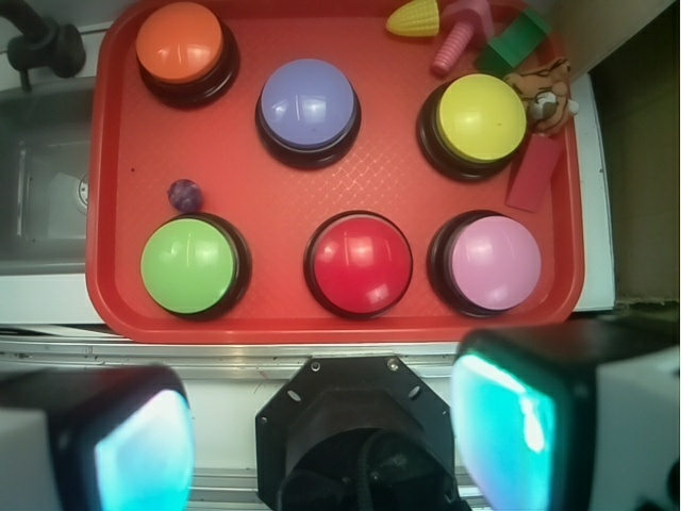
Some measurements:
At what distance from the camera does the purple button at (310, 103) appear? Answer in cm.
Maybe 26.0 centimeters.
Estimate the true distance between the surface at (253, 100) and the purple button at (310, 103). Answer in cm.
Around 6.3 centimeters.
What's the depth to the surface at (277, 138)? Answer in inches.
It's 10.6 inches away.
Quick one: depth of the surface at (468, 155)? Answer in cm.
Depth: 26.5 centimeters.
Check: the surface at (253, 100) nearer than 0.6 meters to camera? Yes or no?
Yes
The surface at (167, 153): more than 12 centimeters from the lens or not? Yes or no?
Yes
